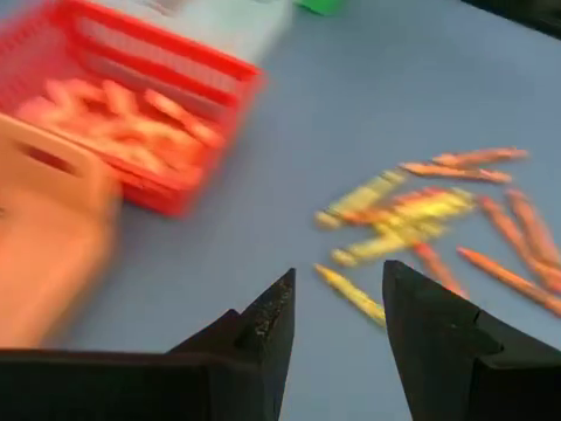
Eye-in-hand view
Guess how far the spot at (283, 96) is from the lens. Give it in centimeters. About 33 cm.
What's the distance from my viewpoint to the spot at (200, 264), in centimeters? About 23 cm.
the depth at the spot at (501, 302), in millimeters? About 254 mm.
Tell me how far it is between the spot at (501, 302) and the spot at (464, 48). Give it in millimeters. About 309 mm.
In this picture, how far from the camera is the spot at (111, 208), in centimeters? About 24 cm.
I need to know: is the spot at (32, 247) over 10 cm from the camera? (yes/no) Yes.
